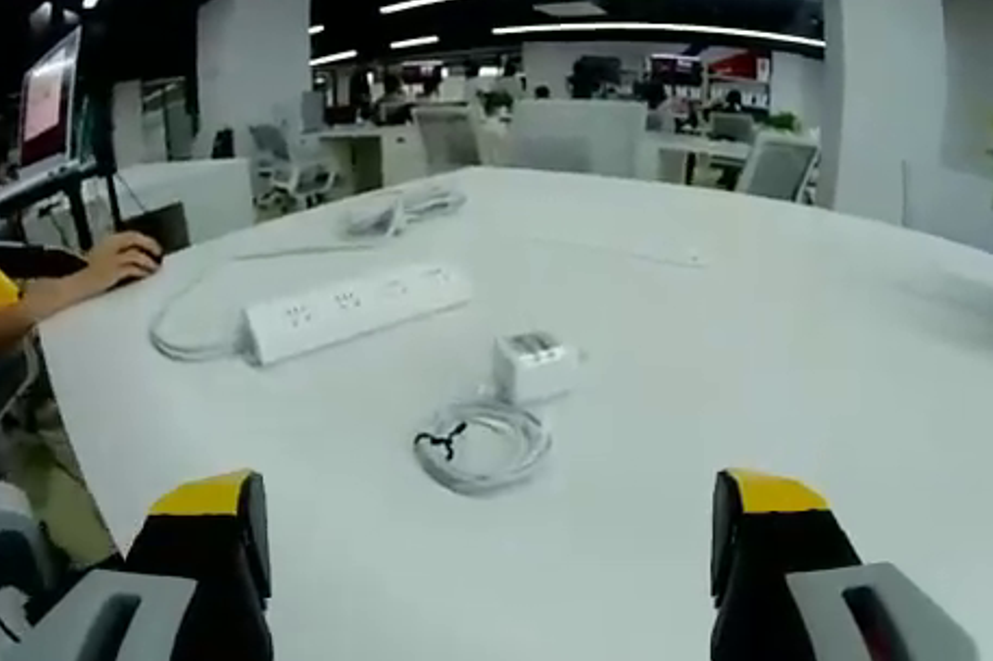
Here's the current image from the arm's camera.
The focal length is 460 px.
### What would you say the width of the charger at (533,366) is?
roughly 54 millimetres

